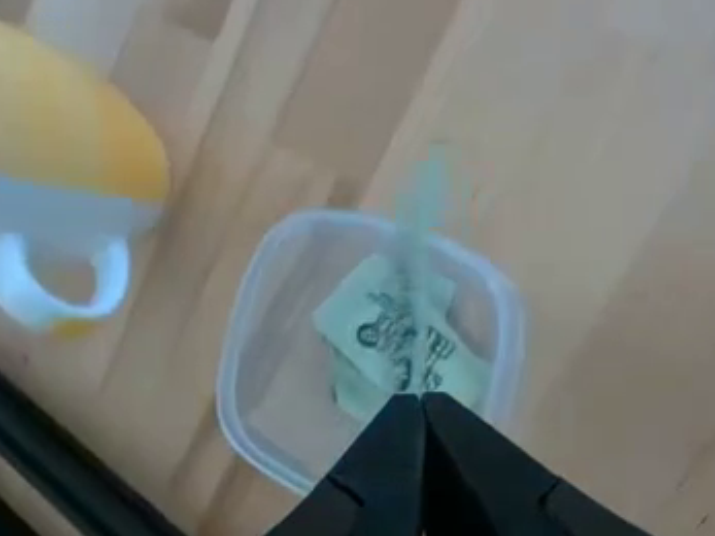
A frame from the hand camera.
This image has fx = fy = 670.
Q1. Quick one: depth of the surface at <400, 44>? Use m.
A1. Approx. 0.255 metres.

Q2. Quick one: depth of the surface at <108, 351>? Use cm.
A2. Approx. 29.7 centimetres.

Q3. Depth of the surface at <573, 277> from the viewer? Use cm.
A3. Approx. 22.6 centimetres.

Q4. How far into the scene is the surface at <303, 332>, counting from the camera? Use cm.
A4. Approx. 26.1 centimetres.

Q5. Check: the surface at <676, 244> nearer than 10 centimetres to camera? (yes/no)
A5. No.

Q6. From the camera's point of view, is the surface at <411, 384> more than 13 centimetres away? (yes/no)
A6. Yes.

